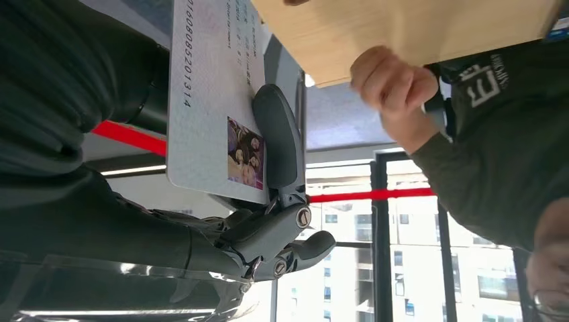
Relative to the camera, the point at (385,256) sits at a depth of 10 feet.
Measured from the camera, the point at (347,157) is 12 feet away.
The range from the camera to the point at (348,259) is 11 feet.
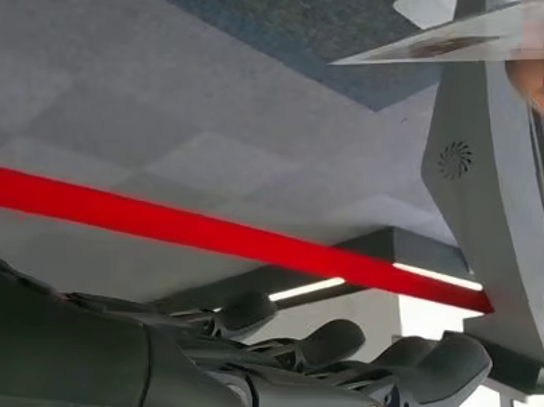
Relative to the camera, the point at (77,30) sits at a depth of 6 feet.
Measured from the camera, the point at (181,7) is 6 feet away.
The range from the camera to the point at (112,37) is 6 feet.
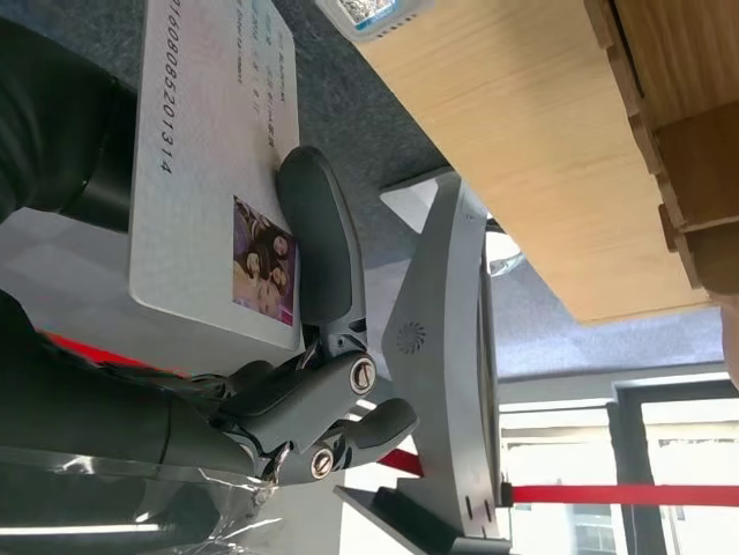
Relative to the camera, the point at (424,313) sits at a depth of 5 feet.
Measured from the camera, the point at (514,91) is 1 foot away.
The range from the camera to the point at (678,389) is 10 feet.
